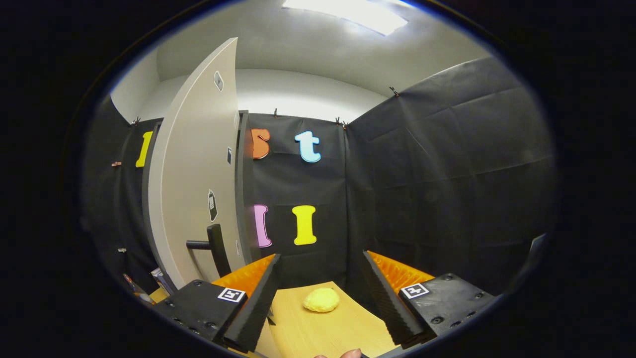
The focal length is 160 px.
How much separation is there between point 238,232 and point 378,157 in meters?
0.744

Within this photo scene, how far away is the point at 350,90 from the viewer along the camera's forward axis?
1.516 metres

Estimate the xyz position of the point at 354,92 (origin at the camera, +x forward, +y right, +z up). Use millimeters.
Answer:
(1522, 393, 1173)

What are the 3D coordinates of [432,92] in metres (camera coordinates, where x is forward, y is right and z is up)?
(0.459, 0.499, 0.455)

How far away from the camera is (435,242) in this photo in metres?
0.453

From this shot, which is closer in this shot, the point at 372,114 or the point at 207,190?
the point at 207,190

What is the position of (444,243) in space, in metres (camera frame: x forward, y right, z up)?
(0.413, 0.466, -0.255)

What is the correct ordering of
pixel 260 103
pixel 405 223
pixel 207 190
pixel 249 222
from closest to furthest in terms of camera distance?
pixel 207 190
pixel 249 222
pixel 405 223
pixel 260 103

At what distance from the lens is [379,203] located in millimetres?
754

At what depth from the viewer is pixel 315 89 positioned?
133.2cm

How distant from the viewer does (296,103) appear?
1.157 metres

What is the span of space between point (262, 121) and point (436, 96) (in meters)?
1.010

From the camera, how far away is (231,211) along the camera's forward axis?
0.289 m

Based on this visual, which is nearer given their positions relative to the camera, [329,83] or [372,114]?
[372,114]

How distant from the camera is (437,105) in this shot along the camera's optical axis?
1.477 feet

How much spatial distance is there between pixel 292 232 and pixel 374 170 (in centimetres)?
60.2

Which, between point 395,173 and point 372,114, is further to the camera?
point 372,114

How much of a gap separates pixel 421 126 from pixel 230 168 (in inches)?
28.39

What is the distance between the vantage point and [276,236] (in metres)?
0.824

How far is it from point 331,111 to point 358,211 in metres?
0.961

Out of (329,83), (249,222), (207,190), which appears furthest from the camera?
(329,83)

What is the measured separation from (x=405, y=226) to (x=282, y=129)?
3.106 ft

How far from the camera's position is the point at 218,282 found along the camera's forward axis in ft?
0.236
